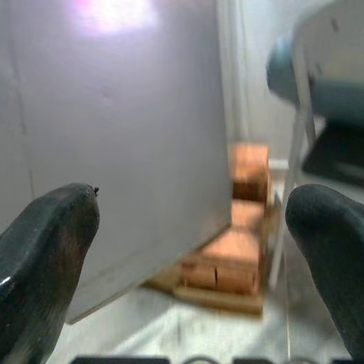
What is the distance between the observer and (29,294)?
6.1 cm

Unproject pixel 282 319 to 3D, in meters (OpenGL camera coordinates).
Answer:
(0.271, -0.371, -0.832)

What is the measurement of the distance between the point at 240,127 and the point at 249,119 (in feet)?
0.147

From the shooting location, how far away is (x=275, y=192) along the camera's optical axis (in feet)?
3.422

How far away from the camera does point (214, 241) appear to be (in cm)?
83.4

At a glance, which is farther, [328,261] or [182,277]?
[182,277]

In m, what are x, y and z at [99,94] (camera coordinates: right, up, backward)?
(-0.126, 0.134, -0.469)

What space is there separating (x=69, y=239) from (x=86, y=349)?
92.0 centimetres

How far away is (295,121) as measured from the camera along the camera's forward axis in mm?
648

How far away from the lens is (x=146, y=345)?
2.722ft

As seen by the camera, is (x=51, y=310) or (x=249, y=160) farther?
(x=249, y=160)

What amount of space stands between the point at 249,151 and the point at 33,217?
3.414 feet

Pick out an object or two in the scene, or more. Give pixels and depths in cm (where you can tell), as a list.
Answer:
- fridge door (119, 136)
- bricks (229, 254): 79.8 cm

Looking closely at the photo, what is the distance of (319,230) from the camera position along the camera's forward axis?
8.7 centimetres

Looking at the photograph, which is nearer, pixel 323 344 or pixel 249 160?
pixel 323 344

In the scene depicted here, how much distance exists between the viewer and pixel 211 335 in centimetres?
82.8

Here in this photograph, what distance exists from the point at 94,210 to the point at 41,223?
0.030 meters

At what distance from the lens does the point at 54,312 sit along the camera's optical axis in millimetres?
73
